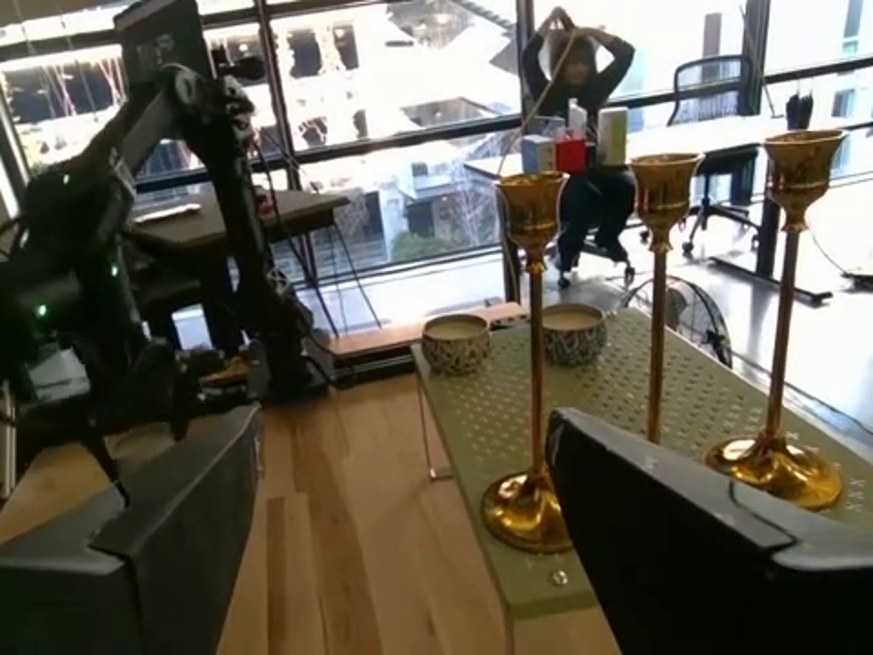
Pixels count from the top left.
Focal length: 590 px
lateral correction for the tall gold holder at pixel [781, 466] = Right
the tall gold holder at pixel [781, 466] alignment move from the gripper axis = 223 mm right, 130 mm down
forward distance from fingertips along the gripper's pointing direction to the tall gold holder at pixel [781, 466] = 181 mm
